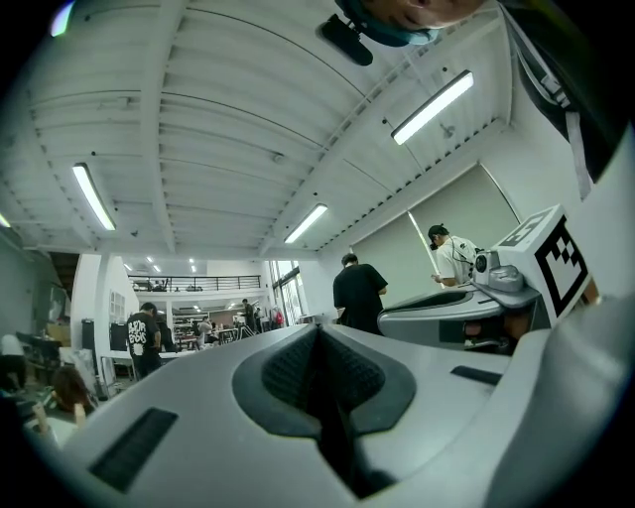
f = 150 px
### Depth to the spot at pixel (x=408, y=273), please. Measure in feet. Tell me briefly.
Its depth is about 9.8 feet.

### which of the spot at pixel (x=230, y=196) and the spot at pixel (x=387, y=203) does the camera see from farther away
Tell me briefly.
That's the spot at pixel (x=387, y=203).

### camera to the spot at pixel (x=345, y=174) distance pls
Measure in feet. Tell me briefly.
7.3 feet or so.

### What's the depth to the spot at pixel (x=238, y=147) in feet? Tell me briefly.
4.7 feet or so.

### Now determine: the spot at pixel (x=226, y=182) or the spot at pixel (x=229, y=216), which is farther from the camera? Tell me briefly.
It would be the spot at pixel (x=229, y=216).

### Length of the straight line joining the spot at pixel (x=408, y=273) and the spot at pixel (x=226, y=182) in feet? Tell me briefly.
Approximately 12.4 feet.

